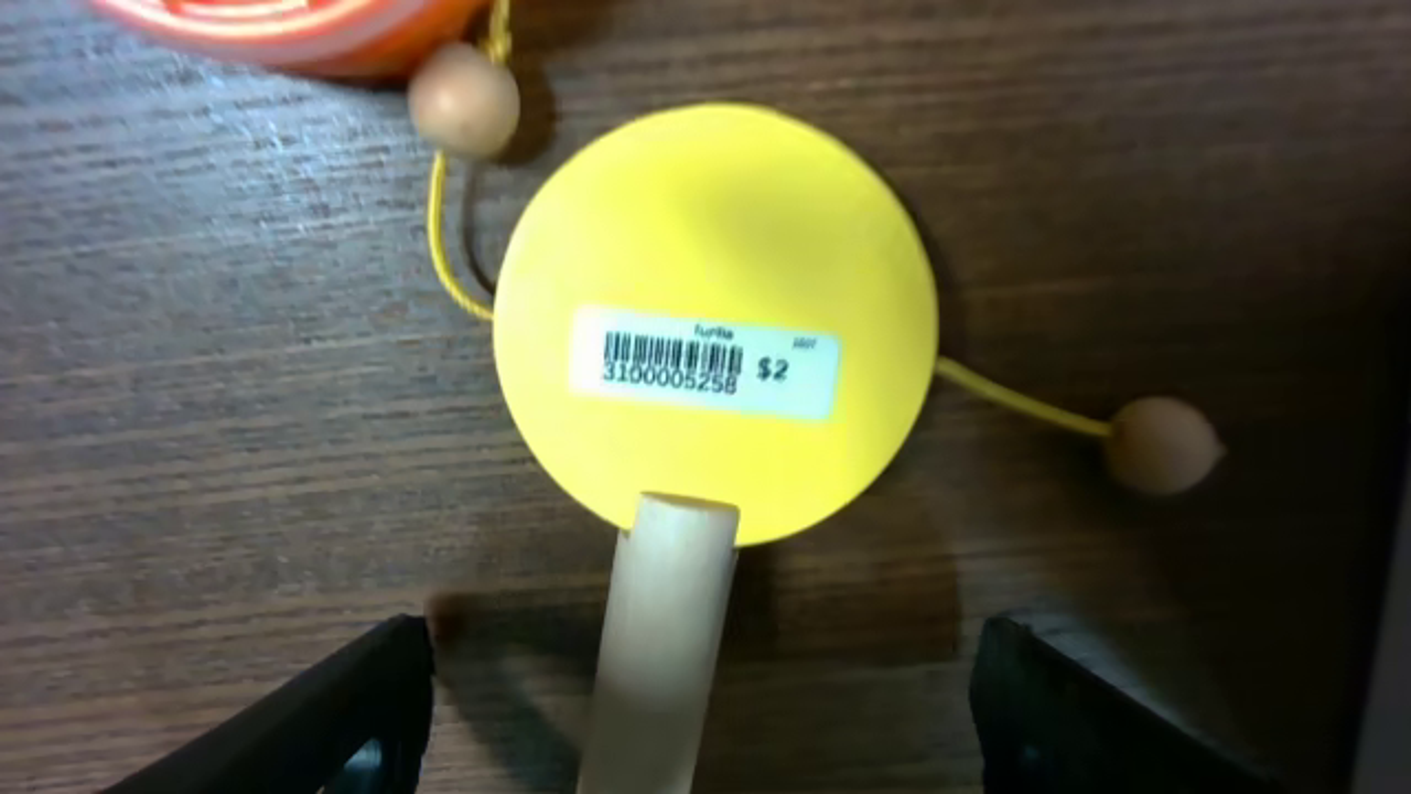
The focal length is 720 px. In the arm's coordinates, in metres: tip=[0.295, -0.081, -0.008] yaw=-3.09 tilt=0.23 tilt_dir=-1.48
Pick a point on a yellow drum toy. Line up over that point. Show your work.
Yellow drum toy: pixel (717, 243)
Going straight down, the gripper lands at: (700, 651)
Offset right in the picture: about 0.002 m
Offset up in the picture: about 0.053 m
Picture right, in the arm's axes = (cos(yaw), sin(yaw)) = (cos(-3.09), sin(-3.09)) = (-0.999, -0.052)
Picture up, in the arm's axes = (-sin(yaw), cos(yaw)) = (0.052, -0.999)
Move = offset right * picture right + offset up * picture up = 0.002 * (-0.999, -0.052) + 0.053 * (0.052, -0.999) = (0.001, -0.053) m
Goal = tip + move = (0.295, -0.081) + (0.001, -0.053) = (0.296, -0.134) m
Distance to move = sqrt(0.001^2 + (-0.053)^2) = 0.053 m
Lined up to begin with (within 0.02 m)? 0.053 >= 0.02, so no
